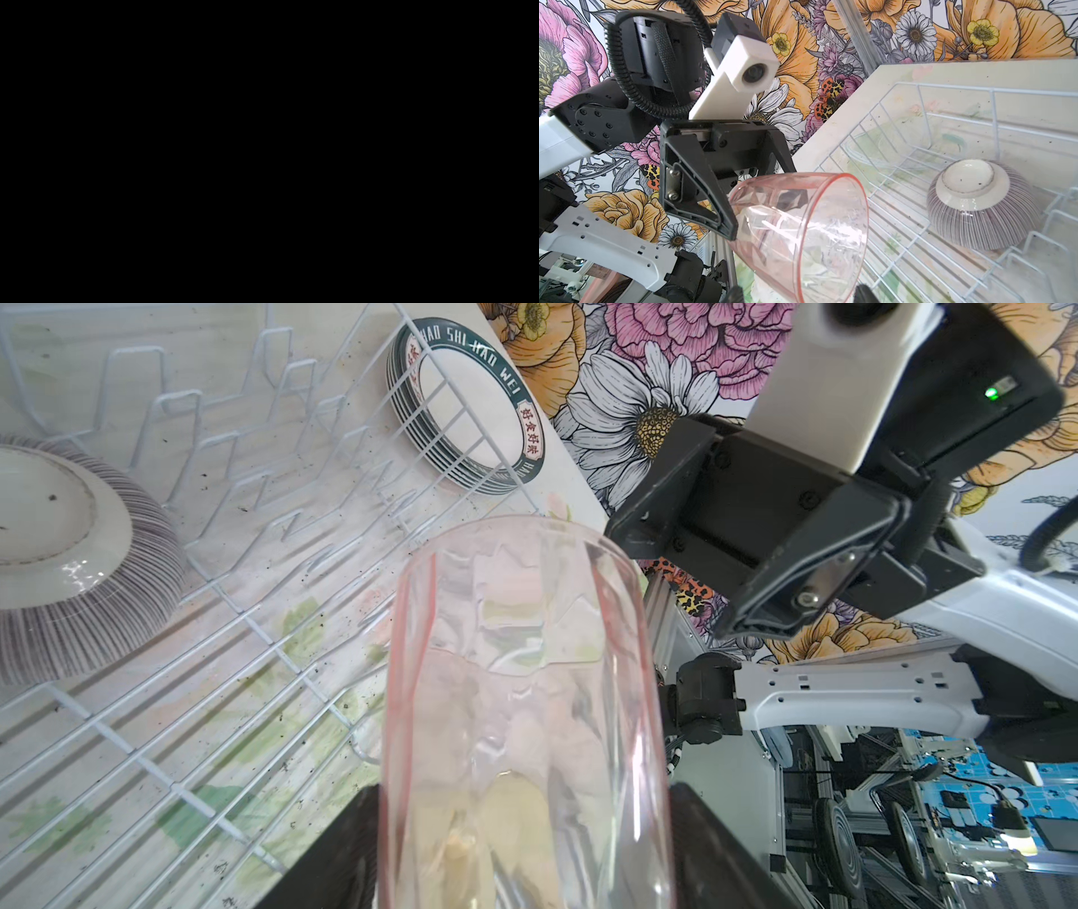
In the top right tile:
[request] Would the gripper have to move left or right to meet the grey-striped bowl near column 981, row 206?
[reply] For the grey-striped bowl near column 981, row 206, it's right.
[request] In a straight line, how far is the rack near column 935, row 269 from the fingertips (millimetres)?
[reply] About 282 mm straight-line.
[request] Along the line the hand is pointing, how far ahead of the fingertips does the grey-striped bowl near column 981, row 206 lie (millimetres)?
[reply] Looks like 135 mm.
